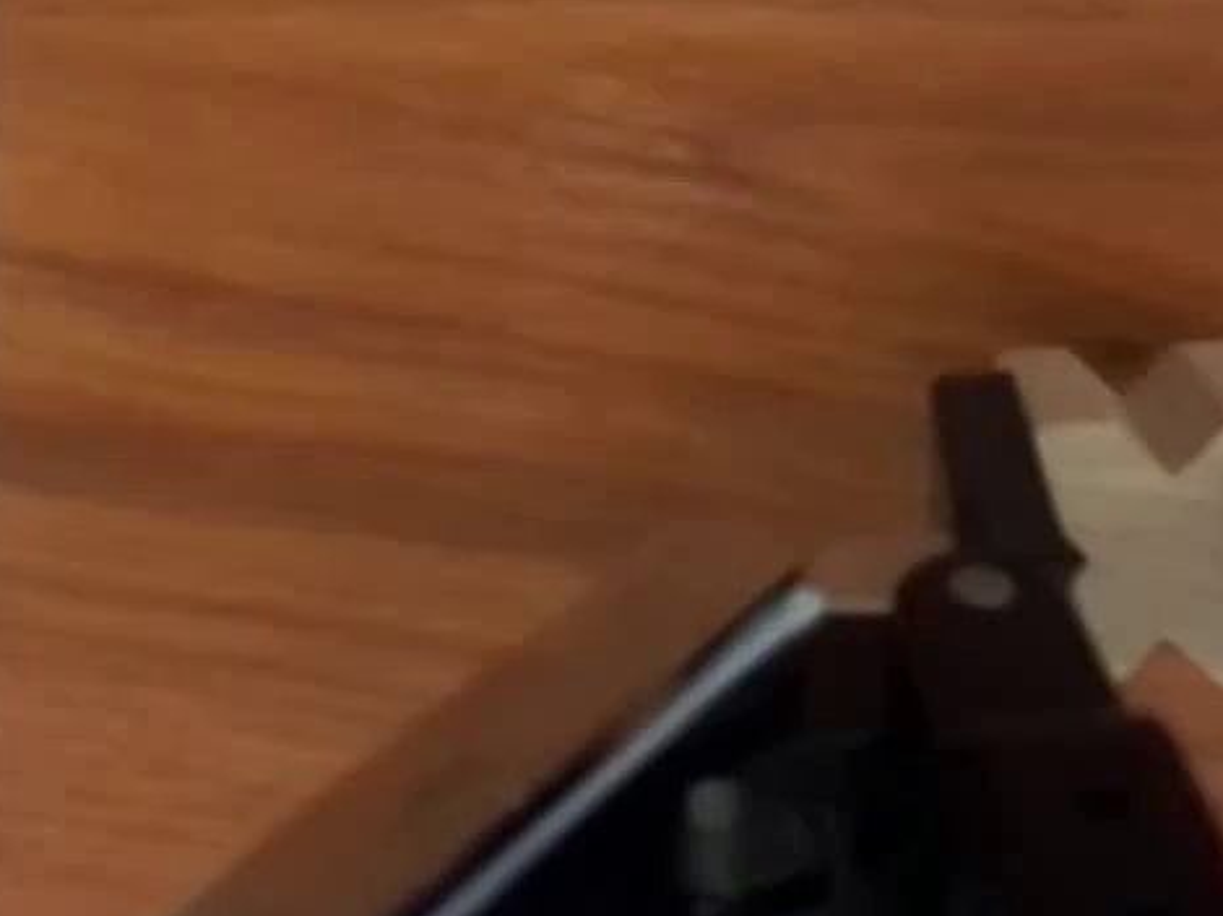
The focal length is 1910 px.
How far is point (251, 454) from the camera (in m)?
0.198
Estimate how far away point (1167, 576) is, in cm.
16.2
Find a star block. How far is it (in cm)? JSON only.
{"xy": [1185, 537], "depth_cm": 16.1}
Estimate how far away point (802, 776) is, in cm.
11.8
